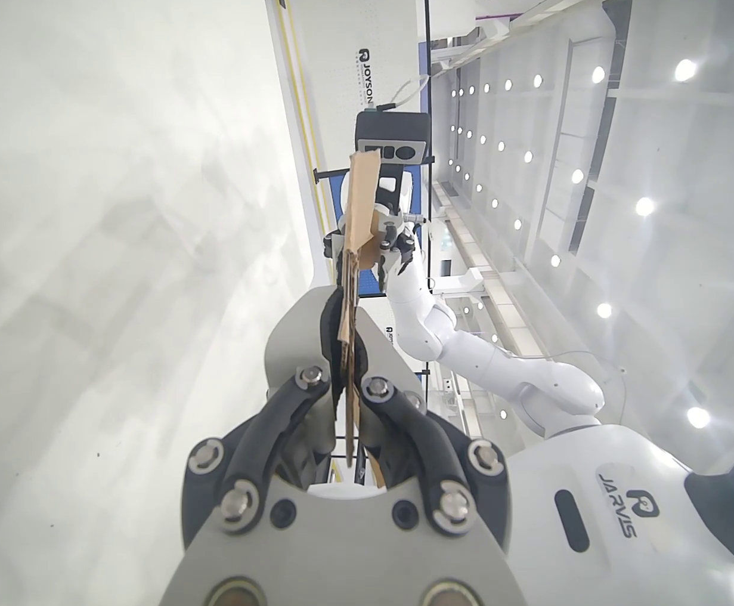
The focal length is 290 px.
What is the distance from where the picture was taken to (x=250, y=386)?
37.8cm

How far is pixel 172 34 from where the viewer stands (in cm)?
24.4

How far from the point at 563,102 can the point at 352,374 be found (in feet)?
21.219

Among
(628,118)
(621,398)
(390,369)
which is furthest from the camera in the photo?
(621,398)

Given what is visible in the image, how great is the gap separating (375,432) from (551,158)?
254.19 inches

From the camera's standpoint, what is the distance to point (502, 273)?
654.1 centimetres

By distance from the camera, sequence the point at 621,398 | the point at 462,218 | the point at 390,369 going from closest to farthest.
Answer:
the point at 390,369 < the point at 621,398 < the point at 462,218

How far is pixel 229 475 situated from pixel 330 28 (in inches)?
124.44

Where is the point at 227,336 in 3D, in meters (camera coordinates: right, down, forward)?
(-0.167, 0.039, 0.329)

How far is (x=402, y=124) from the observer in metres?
0.255

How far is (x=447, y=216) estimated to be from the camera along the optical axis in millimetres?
6788

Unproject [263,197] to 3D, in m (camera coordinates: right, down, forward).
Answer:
(-0.163, -0.167, 0.444)

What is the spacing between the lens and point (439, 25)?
384.6 centimetres

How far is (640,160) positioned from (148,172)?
5.289 m

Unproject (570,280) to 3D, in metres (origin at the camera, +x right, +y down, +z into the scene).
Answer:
(3.483, -0.393, 5.007)

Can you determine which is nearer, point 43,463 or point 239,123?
point 43,463

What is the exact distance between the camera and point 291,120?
2353 mm

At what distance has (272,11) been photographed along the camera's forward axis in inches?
79.01

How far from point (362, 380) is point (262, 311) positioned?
1.209 feet

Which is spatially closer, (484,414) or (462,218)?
(484,414)

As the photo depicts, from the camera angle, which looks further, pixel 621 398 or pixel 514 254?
pixel 514 254

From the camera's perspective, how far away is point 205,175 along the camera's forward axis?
29.8 centimetres

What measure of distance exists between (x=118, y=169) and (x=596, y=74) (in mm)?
6028
